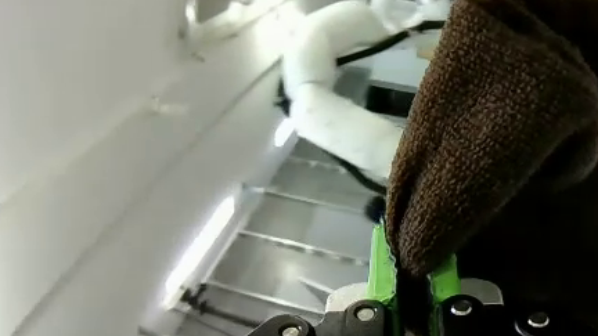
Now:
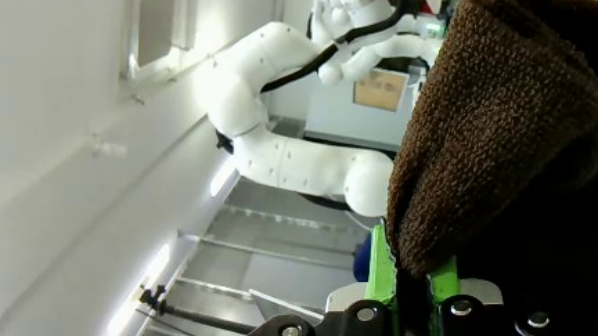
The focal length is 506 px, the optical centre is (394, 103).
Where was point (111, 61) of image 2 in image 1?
[168, 21]
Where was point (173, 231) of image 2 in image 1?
[237, 184]
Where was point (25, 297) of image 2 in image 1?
[83, 261]
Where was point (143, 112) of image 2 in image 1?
[203, 69]
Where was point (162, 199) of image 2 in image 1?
[224, 154]
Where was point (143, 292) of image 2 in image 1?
[182, 293]
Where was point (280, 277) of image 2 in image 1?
[342, 229]
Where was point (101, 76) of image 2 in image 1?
[158, 37]
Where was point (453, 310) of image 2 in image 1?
on the gripper
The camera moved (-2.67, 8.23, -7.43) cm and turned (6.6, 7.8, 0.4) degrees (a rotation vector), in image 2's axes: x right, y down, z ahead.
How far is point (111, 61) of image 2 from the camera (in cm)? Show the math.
In image 1: (168, 21)
Lens distortion: too large to triangulate
Depth: about 251.0 cm
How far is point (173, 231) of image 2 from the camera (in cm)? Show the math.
In image 1: (237, 184)
Lens distortion: too large to triangulate
Depth: about 363.4 cm
